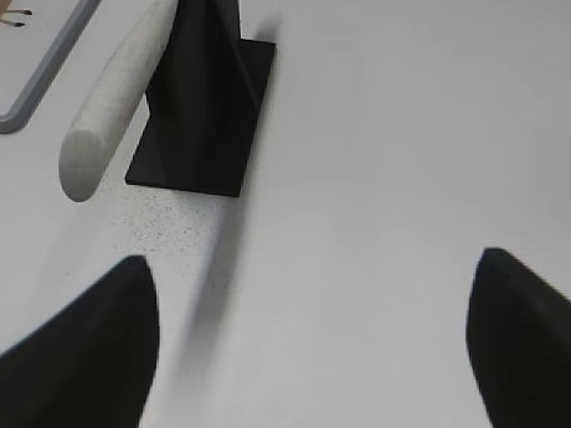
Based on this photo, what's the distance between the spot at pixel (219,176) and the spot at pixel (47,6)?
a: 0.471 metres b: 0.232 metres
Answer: b
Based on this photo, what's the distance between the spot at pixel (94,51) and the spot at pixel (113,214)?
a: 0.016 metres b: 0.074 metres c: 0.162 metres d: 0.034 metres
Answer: c
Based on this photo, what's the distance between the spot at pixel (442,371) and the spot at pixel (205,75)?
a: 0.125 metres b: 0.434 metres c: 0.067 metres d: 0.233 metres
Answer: d
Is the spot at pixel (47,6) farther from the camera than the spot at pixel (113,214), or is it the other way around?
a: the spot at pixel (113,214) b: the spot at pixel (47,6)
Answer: b
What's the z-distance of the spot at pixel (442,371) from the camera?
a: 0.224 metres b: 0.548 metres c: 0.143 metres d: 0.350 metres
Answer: d
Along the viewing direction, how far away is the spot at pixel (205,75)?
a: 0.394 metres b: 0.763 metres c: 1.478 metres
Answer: a
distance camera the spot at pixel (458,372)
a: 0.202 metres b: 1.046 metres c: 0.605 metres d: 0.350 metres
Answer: d
